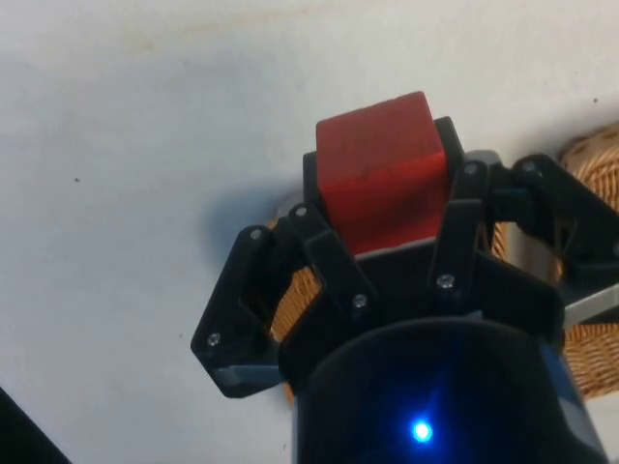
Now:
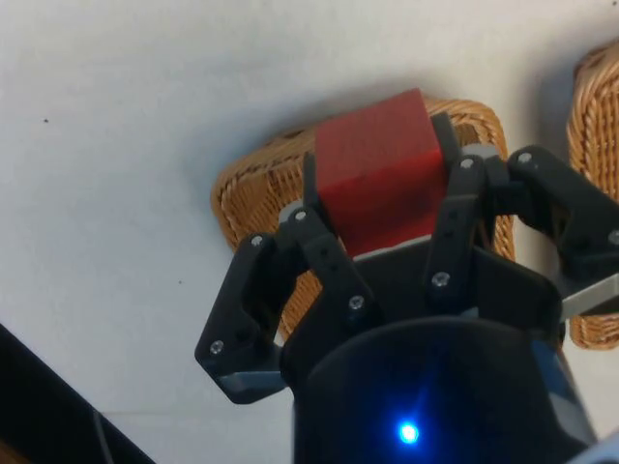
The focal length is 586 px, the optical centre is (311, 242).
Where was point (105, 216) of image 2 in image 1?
[120, 270]
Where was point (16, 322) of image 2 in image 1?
[10, 375]
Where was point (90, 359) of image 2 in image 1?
[79, 412]
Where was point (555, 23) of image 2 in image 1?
[545, 114]
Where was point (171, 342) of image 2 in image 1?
[164, 395]
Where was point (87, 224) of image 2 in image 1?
[100, 278]
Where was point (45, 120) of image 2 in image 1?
[76, 179]
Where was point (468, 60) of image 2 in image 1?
[470, 141]
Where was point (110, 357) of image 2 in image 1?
[100, 410]
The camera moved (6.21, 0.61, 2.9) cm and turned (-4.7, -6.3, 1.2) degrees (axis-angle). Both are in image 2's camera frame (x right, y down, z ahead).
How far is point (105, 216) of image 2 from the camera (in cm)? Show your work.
Match in image 1: (120, 270)
Lens distortion: small
With the camera's turn undone = (120, 270) rotated by (4.7, 6.3, -1.2) degrees = (189, 225)
Parallax in x = 189 - 105 = 84 px
Pixels from centre = 189 - 311 = -122 px
Depth = (focal length * move right - pixels from centre * move ahead) / parallax = (586 * 6.21 - (-122) * 2.9) / 84 = (3639.06 - (-353.8)) / 84 = 3992.86 / 84 = 47.5 cm
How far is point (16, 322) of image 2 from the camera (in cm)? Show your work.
Match in image 1: (10, 375)
Lens distortion: small
With the camera's turn undone = (10, 375) rotated by (4.7, 6.3, -1.2) degrees = (93, 325)
Parallax in x = 93 - 16 = 77 px
Pixels from centre = 93 - 311 = -218 px
Depth = (focal length * move right - pixels from centre * move ahead) / parallax = (586 * 6.21 - (-218) * 2.9) / 77 = (3639.06 - (-632.2)) / 77 = 4271.26 / 77 = 55.5 cm
